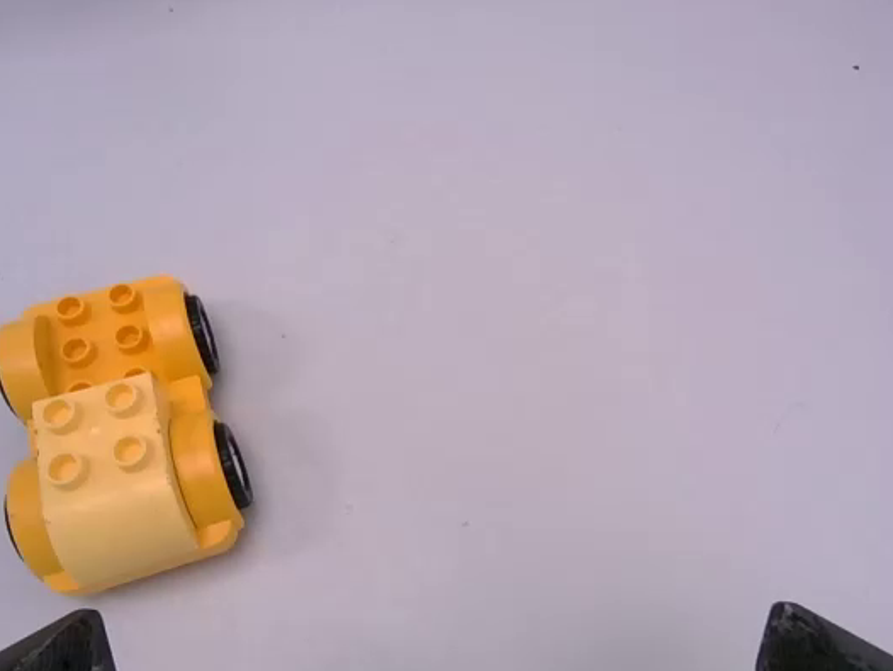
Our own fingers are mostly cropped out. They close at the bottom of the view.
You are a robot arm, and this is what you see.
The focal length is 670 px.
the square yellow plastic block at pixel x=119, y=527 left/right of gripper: Left
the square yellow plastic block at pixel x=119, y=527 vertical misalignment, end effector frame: 1.2 in down
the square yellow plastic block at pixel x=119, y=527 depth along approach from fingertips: 2.6 in
